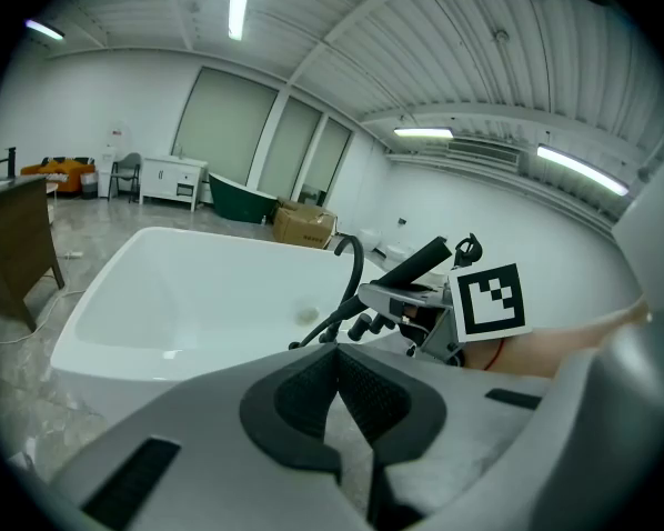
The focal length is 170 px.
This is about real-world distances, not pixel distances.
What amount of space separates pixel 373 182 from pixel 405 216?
1.301m

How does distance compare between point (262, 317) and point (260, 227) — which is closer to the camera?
point (262, 317)

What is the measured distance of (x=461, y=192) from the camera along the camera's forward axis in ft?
9.094

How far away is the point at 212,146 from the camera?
2322 mm

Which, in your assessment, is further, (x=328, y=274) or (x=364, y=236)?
(x=364, y=236)

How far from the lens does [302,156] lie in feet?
10.713

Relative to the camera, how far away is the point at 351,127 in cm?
323.7

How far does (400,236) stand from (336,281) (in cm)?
327.0

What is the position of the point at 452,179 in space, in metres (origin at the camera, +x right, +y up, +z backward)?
(2.597, 1.864, -2.899)

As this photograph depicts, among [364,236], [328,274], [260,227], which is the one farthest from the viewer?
[364,236]

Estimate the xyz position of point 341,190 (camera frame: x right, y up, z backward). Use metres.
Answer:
(0.229, 1.874, -3.958)

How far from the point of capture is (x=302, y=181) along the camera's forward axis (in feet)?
11.388

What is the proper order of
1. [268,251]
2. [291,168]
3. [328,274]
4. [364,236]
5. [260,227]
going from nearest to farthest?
1. [268,251]
2. [328,274]
3. [260,227]
4. [291,168]
5. [364,236]

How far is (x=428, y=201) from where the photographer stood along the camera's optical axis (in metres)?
3.375

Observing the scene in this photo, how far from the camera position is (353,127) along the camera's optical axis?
325.7 cm

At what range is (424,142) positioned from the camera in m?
2.966

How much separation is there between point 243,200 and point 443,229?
3907 millimetres

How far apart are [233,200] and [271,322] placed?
95.03 inches

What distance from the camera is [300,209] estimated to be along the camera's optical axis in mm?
2784

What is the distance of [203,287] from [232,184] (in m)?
2.383

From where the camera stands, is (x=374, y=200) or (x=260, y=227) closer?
(x=260, y=227)

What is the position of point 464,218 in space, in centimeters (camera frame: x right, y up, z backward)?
(264.6, 94.0, -274.5)

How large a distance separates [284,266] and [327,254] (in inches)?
11.79
